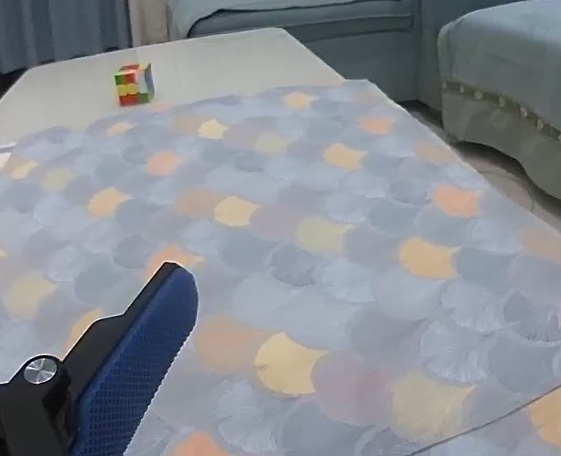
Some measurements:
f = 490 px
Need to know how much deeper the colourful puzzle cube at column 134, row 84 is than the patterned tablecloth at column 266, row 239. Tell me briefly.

Around 0.338 m deeper.

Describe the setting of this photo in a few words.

Indoors, at a table near sofas

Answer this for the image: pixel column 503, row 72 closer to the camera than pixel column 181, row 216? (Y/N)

N

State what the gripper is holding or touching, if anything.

The gripper doesn't appear to be holding anything.

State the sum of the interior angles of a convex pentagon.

The interior angles of a convex pentagon add up to 540 degrees.

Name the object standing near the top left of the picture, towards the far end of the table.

A colourful puzzle cube

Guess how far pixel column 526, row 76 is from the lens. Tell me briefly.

About 0.986 m from the camera.

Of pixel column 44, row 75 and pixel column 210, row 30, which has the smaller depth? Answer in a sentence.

Pixel column 44, row 75 is closer.

